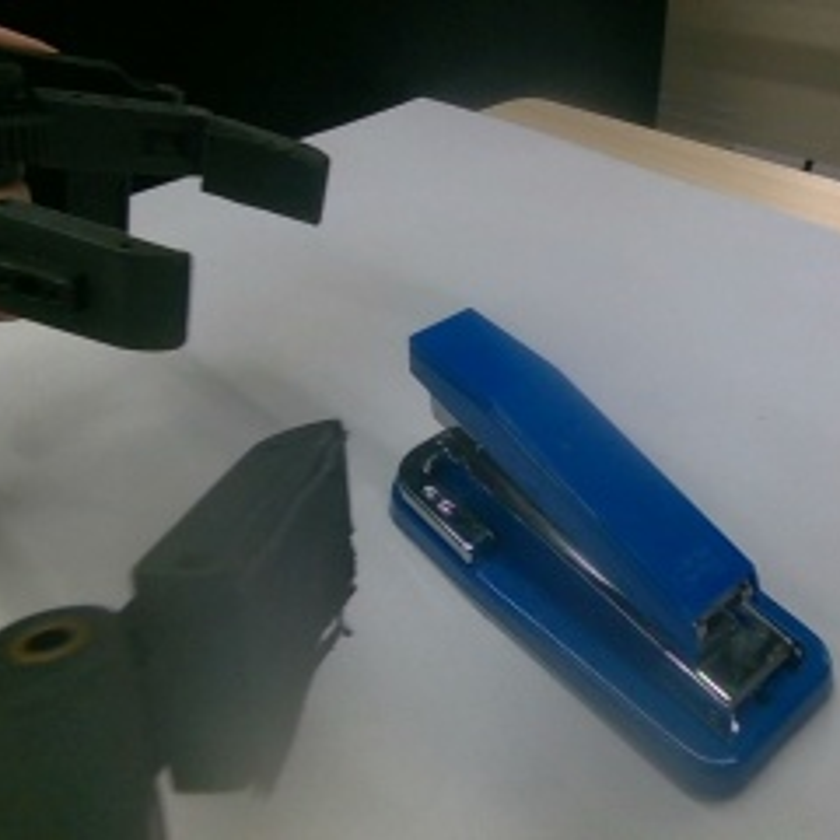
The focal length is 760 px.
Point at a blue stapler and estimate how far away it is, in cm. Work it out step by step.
Pixel: (540, 509)
Opposite edges: (439, 407), (775, 744)
Apparent size = sqrt((775 - 439)**2 + (744 - 407)**2) = 476 px
True size ~ 12.6 cm
Distance = focal length * true size / apparent size = 760 * 12.6 / 476 = 20.1 cm
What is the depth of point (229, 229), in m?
0.417
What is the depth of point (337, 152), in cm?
50.1
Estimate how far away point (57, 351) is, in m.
0.331
